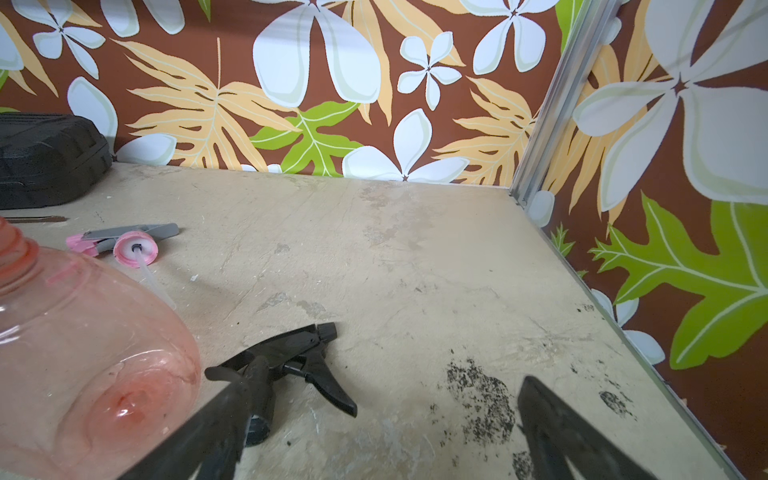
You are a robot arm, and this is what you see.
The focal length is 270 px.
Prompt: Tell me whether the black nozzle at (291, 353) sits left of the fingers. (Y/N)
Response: Y

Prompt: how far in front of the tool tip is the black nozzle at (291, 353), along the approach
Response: I'd say 80 millimetres.

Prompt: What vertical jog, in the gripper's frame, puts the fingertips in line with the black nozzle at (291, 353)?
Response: Move the gripper 71 millimetres down.

